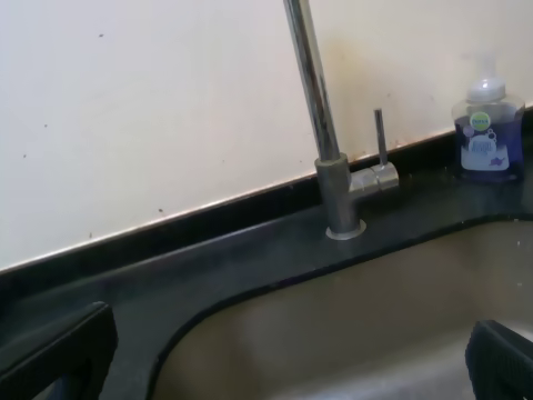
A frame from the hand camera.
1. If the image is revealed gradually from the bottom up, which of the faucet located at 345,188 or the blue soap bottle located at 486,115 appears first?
The faucet
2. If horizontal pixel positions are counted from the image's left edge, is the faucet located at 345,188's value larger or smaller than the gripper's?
Larger
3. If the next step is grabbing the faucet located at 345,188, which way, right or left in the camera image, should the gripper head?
Right
